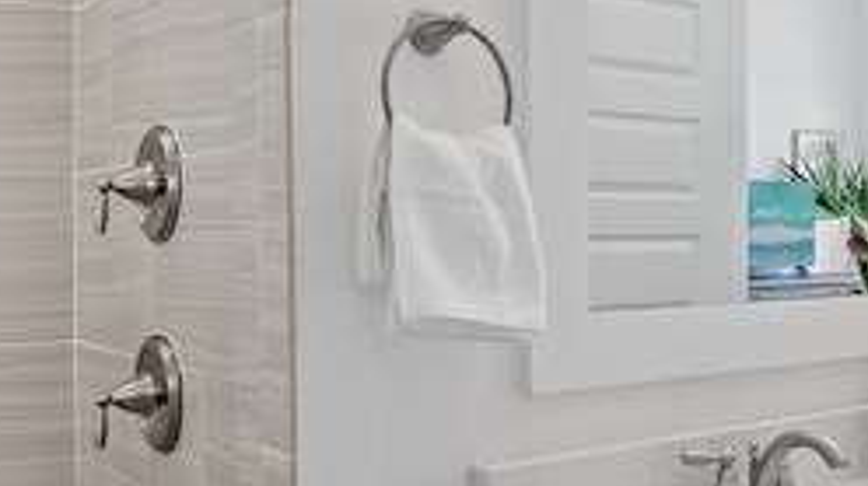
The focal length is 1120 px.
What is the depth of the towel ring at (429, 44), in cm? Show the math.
Edges: (378, 84), (514, 84)
True span ≈ 14.3 cm
Apparent span = 514 − 378 = 136 px
Distance = focal length × true span / apparent span = 1120 × 14.3 / 136 = 117.8 cm
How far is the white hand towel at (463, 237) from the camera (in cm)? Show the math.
Edges: (403, 112), (403, 324)
True span ≈ 21.4 cm
Apparent span = 324 − 112 = 212 px
Distance = focal length × true span / apparent span = 1120 × 21.4 / 212 = 113.1 cm
